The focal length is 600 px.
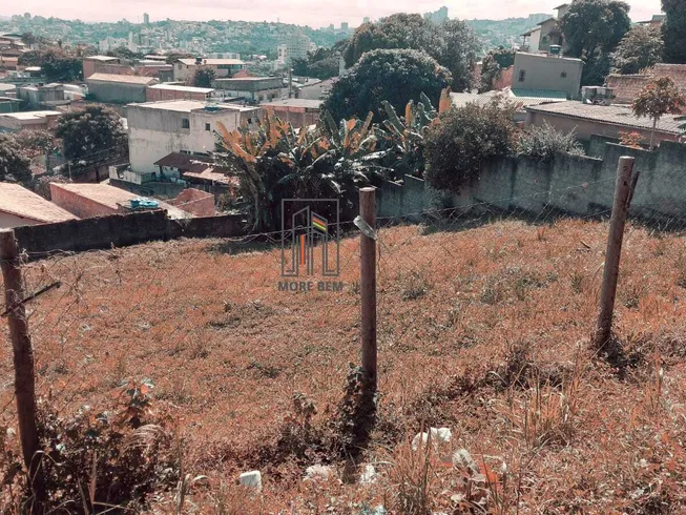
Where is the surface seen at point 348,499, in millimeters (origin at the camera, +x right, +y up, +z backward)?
(28, -1305, -3222)

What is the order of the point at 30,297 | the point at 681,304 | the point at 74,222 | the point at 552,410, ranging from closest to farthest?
the point at 30,297 < the point at 552,410 < the point at 681,304 < the point at 74,222

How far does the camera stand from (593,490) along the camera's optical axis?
10.1ft

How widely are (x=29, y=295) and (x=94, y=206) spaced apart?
17164 millimetres

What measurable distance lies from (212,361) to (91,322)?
8.88ft

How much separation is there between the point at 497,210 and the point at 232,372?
875 cm

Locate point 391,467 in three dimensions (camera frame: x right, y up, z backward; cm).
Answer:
(28, -122, -349)

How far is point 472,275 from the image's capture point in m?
8.36

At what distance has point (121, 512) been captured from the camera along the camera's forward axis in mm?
3424

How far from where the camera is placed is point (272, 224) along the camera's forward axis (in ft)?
49.5

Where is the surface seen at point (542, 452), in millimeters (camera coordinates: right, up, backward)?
(1181, -1154, -3557)

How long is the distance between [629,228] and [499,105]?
633 centimetres

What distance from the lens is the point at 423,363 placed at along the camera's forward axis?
18.7 feet

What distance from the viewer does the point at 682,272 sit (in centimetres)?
662

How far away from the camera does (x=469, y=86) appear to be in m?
38.5

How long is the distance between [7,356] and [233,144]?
786cm

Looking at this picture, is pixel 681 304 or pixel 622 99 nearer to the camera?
pixel 681 304

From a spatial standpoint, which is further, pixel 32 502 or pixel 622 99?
pixel 622 99

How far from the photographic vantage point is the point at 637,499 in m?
2.97

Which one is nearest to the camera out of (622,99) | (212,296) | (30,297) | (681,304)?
(30,297)

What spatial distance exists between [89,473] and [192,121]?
2868 centimetres

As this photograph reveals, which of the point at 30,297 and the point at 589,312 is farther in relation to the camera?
the point at 589,312

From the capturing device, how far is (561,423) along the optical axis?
12.2 feet
